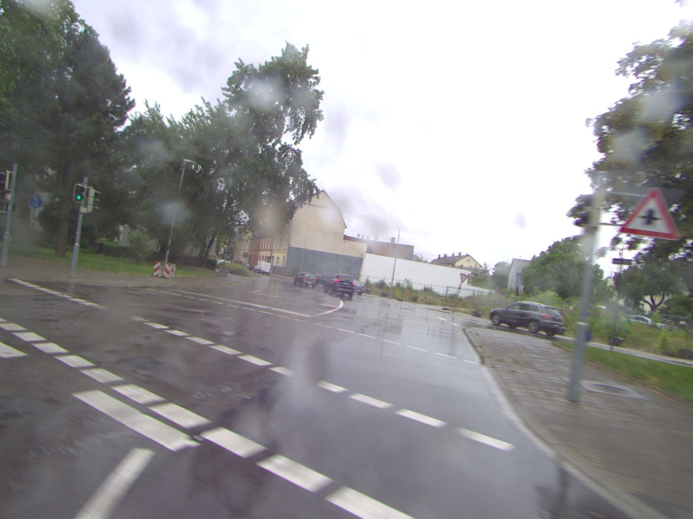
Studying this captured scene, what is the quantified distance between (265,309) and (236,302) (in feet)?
4.95

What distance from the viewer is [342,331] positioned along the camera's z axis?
10842 mm

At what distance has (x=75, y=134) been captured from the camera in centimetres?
1834

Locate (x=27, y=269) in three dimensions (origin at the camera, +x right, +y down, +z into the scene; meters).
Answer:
(-11.48, 0.34, 15.16)

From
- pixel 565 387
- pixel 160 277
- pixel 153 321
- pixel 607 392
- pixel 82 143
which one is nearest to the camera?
pixel 607 392

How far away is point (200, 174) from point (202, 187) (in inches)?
138

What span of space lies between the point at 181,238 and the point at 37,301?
24449mm

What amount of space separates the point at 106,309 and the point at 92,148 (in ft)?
41.8

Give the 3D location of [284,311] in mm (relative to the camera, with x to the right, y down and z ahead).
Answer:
(-2063, 1641, 14011)

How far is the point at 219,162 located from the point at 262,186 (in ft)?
32.5

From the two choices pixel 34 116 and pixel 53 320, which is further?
pixel 34 116

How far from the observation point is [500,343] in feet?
44.3

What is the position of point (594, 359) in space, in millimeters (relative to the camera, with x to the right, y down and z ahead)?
(6706, 2615, 11654)

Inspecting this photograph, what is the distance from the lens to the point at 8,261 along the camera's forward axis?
16.9 m

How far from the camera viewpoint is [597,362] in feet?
36.8

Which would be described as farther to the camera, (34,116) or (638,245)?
(34,116)

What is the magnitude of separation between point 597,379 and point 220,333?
25.1 ft

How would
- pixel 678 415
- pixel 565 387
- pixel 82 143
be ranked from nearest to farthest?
pixel 678 415, pixel 565 387, pixel 82 143

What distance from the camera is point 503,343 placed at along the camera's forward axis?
13.9 meters

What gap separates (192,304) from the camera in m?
12.5

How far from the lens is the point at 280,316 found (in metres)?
12.3

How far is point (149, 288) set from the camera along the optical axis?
53.6 feet

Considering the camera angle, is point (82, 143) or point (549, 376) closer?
point (549, 376)
